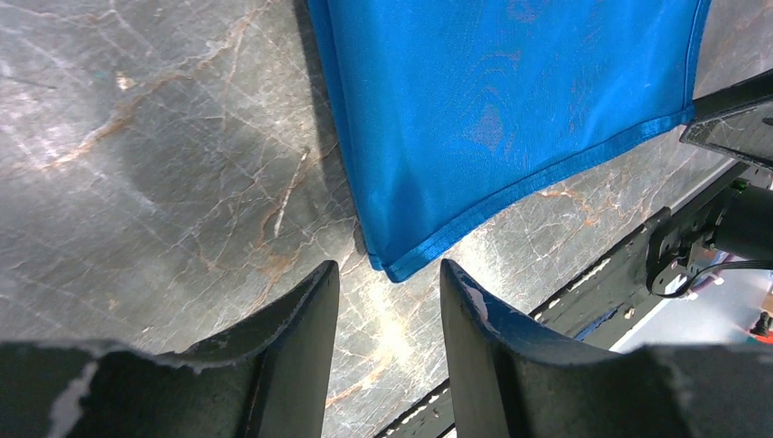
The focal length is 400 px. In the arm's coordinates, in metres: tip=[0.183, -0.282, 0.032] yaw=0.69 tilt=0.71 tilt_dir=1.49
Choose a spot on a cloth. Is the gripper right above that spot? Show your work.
Cloth: at (495, 93)
Spot straight below the gripper: (363, 249)
Error right in the picture ≈ 0.066 m
Error up in the picture ≈ 0.060 m
Picture right, in the arm's axes = (cos(yaw), sin(yaw)) = (cos(0.69), sin(0.69)) = (0.771, 0.637)
Picture up, in the arm's axes = (-sin(yaw), cos(yaw)) = (-0.637, 0.771)
Move = error right × picture right + error up × picture up = 0.066 × (0.771, 0.637) + 0.060 × (-0.637, 0.771) = (0.013, 0.088) m
New position = tip + move = (0.183, -0.282) + (0.013, 0.088) = (0.196, -0.194) m
Distance to move = √(0.013² + 0.088²) = 0.089 m
Lined up (within 0.02 m)? 0.089 ≥ 0.02, so no
